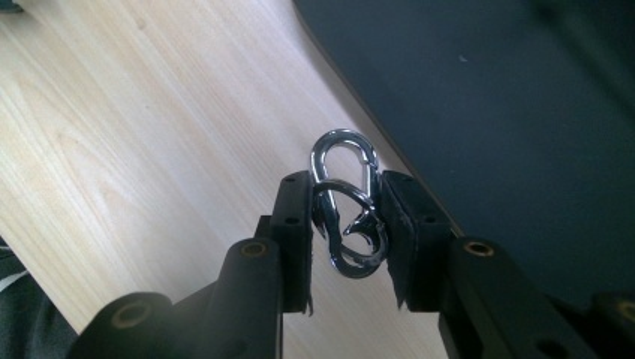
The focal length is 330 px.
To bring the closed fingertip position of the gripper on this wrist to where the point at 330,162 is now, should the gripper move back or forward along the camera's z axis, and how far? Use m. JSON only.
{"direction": "forward", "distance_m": 0.070}

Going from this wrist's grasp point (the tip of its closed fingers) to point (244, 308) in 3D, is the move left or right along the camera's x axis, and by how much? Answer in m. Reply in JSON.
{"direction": "left", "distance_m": 0.021}

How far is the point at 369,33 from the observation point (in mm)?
177

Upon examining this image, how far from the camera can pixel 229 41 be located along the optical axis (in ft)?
0.599

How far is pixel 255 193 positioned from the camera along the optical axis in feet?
0.611

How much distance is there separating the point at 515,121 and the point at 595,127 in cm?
4.0

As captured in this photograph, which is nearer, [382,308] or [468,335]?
[468,335]

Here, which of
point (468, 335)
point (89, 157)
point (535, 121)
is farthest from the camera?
point (89, 157)

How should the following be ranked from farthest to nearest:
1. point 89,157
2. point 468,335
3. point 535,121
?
1. point 89,157
2. point 535,121
3. point 468,335

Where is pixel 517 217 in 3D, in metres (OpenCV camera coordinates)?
(0.109, 0.021, 0.175)

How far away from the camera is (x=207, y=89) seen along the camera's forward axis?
18.5 cm

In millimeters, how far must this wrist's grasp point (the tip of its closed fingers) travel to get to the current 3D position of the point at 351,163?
71

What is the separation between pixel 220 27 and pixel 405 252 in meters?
0.164

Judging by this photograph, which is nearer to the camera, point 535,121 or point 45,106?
point 535,121

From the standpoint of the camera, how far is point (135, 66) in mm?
188

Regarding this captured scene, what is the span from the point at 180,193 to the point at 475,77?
17.7 cm

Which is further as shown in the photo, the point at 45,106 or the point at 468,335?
the point at 45,106

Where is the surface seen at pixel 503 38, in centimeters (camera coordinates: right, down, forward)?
(9.9, -7.5, 17.1)

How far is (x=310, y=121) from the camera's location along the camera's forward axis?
0.596 ft

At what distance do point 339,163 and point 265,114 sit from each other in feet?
0.163

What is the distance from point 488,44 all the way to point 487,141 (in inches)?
2.03

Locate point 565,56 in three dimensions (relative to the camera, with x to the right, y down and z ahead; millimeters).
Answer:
(130, -64, 169)

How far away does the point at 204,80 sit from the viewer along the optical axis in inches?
7.28

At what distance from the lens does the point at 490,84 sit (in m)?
0.173

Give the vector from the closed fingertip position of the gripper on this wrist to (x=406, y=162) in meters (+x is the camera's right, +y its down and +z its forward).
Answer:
(0.040, -0.016, 0.067)

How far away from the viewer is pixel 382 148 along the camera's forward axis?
179mm

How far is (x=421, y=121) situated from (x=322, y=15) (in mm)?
80
